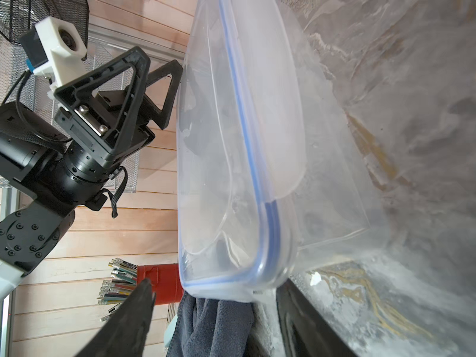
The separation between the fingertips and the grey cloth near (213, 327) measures 15.9 centimetres.
